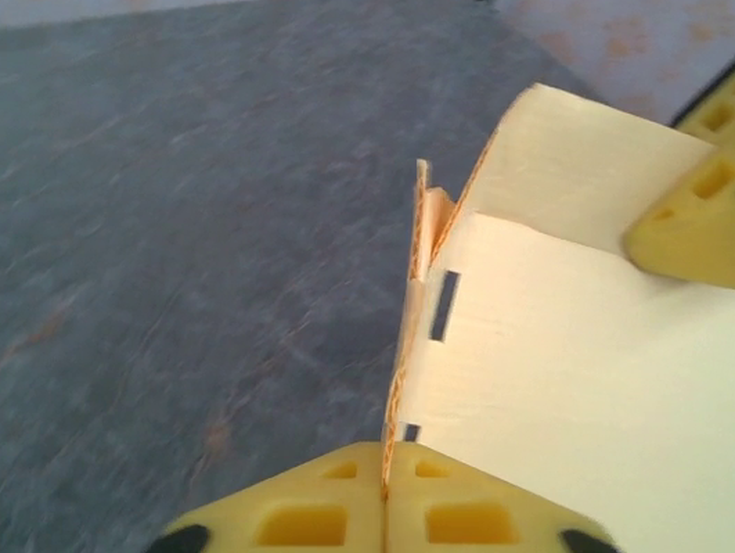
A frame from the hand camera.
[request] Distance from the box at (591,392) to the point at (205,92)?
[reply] 35.8 cm.
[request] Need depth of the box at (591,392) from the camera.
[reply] 16.6 cm.
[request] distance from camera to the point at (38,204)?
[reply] 30.9 cm.
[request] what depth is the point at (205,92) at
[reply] 41.2 cm.
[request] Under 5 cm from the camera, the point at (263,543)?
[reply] Nope.
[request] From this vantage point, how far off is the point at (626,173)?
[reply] 14.6 cm.
